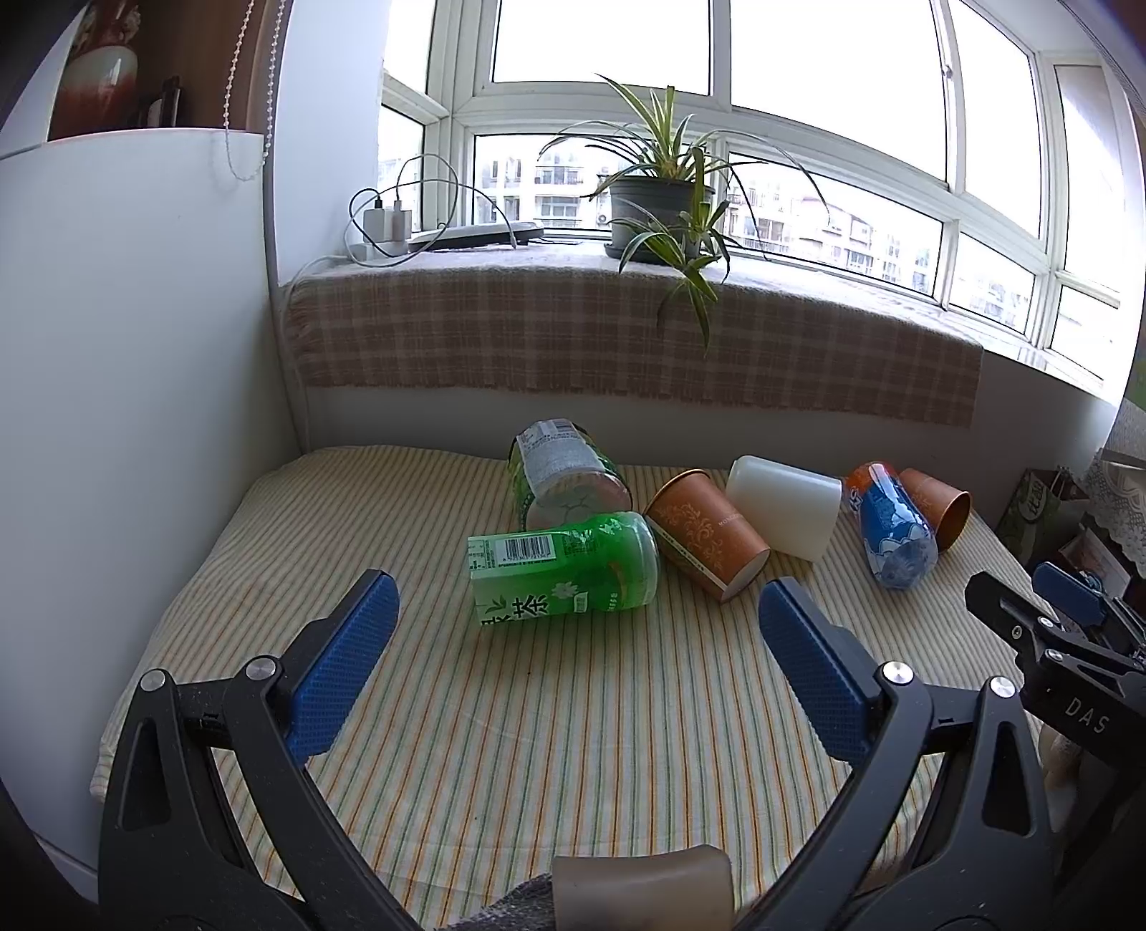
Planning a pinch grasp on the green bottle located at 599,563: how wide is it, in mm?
53 mm
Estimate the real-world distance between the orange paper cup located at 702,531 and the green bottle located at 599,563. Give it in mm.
80 mm
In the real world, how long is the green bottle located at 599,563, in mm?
111 mm
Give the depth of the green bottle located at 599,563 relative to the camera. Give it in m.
0.257 m
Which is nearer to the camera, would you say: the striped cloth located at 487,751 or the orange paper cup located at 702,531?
the striped cloth
